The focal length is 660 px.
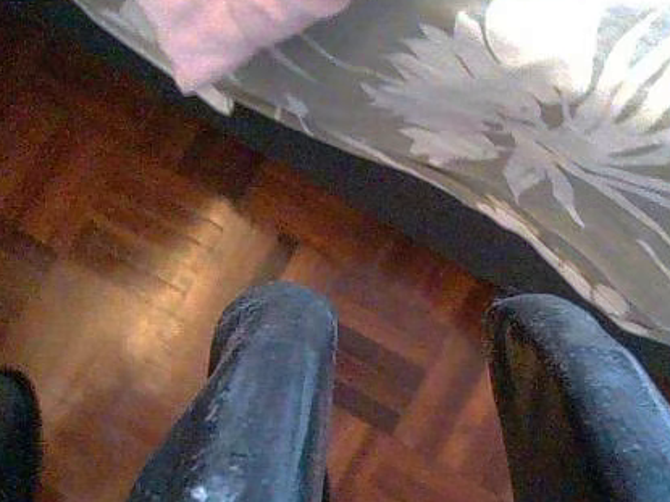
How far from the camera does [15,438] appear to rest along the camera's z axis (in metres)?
0.623

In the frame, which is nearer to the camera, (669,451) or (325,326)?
(669,451)

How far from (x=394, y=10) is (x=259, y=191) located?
0.404 m

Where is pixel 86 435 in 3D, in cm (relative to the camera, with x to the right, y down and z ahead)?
(-24.4, 18.1, 63.6)

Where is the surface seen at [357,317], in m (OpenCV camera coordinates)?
(0.023, 0.070, 0.664)

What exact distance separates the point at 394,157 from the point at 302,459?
0.361 meters

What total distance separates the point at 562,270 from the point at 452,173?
114 millimetres

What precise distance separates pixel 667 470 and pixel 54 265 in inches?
27.20

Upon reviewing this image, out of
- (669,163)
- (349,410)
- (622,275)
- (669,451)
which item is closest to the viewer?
(669,451)

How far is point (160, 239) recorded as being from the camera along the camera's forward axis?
67.1 cm

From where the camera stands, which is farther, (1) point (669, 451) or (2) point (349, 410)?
(2) point (349, 410)

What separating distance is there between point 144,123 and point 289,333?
2.176 feet

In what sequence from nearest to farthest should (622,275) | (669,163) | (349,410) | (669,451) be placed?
(669,451), (669,163), (622,275), (349,410)

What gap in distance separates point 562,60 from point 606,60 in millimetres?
18

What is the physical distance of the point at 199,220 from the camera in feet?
2.210

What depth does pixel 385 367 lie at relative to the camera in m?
0.658

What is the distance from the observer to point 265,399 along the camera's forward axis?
6.4 centimetres

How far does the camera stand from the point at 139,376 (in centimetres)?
64.6

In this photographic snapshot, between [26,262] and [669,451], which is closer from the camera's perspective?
[669,451]

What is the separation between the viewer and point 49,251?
674 millimetres

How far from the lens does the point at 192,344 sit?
65.1cm

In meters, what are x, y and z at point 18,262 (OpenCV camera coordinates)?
(-0.322, 0.013, 0.673)

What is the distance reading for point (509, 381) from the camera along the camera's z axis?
3.72 inches
